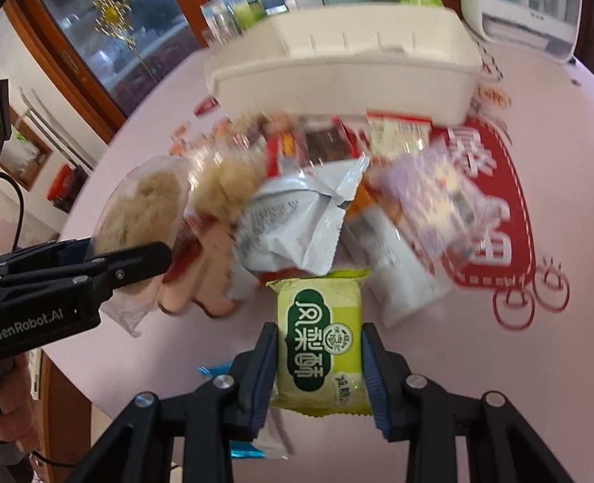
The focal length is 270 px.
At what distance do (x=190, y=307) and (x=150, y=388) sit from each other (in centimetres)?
9.3

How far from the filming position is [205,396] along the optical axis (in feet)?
0.221

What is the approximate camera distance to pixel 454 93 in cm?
19.7

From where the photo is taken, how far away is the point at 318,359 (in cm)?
10.2

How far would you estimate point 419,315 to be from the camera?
170 millimetres

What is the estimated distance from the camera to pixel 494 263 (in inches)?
6.62

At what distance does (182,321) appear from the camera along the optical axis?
223mm

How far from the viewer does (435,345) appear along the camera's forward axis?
15.7 centimetres

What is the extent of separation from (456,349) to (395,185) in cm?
12.8

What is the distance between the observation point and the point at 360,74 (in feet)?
0.721

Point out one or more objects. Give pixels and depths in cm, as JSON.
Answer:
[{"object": "silver-white bag", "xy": [300, 221], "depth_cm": 12.4}, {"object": "green-and-yellow pastry packet", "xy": [322, 345], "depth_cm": 10.4}, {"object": "purple-patterned pack", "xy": [442, 198], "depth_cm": 16.8}, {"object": "bin", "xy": [344, 66], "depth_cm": 21.5}]

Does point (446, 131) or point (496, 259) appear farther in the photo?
point (446, 131)

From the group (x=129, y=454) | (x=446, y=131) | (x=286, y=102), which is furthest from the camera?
(x=286, y=102)

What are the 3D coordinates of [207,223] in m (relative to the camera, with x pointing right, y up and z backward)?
(-0.091, 0.019, -0.266)

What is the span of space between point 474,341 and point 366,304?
8.5cm

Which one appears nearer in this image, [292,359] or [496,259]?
[292,359]

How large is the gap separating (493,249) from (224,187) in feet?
0.771

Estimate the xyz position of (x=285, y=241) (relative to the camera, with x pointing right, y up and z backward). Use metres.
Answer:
(-0.005, 0.000, -0.123)
